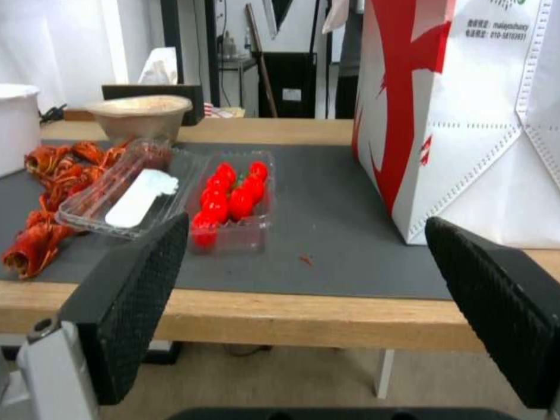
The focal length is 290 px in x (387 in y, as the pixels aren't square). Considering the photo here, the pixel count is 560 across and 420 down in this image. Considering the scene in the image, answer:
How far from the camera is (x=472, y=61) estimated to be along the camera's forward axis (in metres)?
0.248

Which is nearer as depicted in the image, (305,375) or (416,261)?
(416,261)

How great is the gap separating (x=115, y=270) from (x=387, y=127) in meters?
0.322

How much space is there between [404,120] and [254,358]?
1.086 m

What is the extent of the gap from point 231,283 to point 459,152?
23.4 cm

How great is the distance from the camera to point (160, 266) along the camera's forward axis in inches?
3.80

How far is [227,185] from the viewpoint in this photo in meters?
0.383

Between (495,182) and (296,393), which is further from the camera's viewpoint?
(296,393)

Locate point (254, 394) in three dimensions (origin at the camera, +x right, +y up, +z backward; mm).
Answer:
(-95, -526, -1096)

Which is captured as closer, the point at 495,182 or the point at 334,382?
the point at 495,182

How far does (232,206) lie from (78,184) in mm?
204

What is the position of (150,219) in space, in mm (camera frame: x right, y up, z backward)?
(-140, -7, -313)

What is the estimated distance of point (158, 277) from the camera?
0.095 m

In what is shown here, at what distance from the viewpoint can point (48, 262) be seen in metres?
0.271

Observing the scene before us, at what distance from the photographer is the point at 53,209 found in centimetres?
33.1

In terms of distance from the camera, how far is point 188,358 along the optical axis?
1205mm

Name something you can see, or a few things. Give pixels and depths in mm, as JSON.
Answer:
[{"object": "bag", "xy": [470, 115], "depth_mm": 262}]

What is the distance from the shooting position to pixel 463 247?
97 mm
